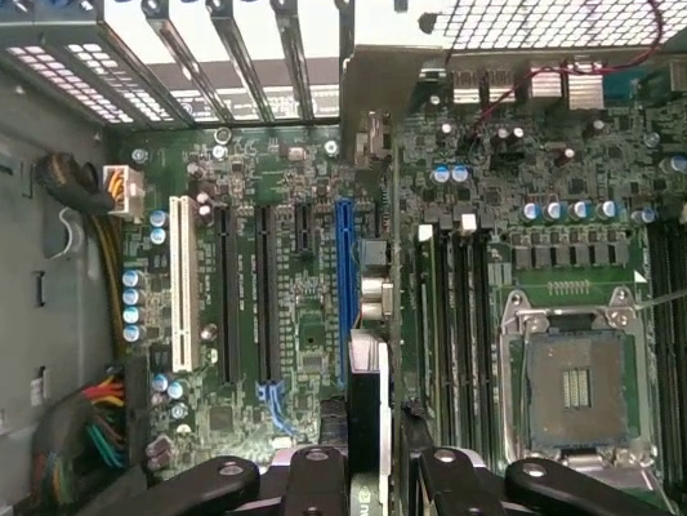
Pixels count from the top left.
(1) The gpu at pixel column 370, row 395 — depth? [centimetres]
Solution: 13.2
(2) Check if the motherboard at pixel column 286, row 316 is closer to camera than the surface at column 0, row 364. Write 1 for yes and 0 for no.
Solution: 0
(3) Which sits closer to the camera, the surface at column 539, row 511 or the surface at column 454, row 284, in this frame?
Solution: surface at column 539, row 511
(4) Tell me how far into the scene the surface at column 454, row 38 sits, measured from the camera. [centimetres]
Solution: 22.1
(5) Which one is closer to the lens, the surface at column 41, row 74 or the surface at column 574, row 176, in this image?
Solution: surface at column 41, row 74
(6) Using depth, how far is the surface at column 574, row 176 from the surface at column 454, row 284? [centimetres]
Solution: 8.7
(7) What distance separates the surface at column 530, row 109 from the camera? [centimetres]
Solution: 25.8
